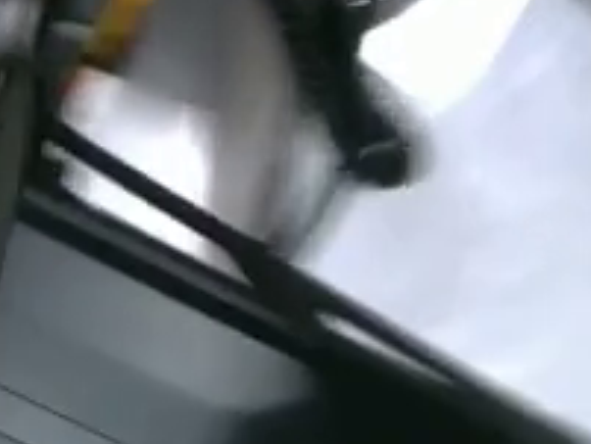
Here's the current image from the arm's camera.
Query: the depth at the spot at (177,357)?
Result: Roughly 0.329 meters.
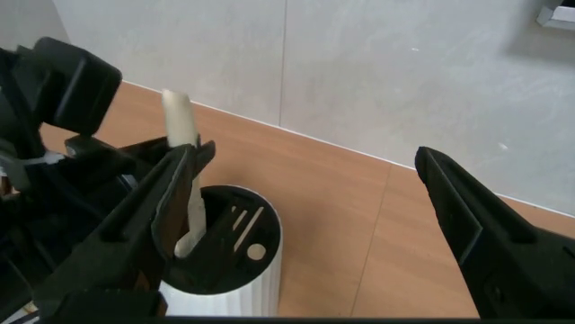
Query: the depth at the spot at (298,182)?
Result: Roughly 0.640 meters.
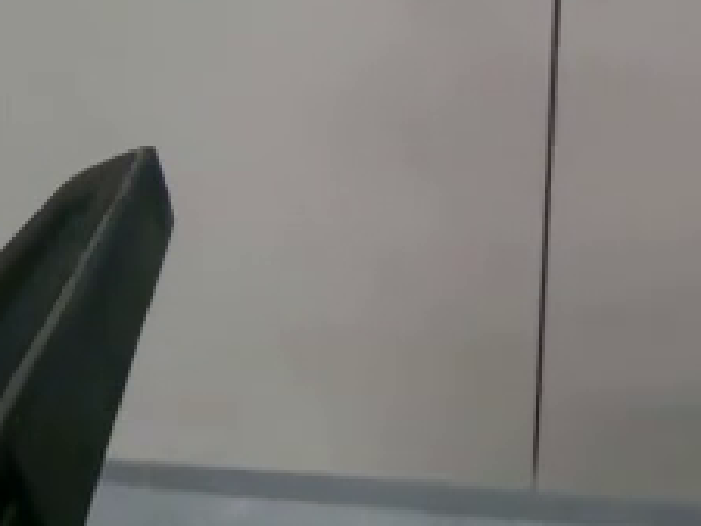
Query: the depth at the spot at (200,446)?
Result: Roughly 0.726 meters.
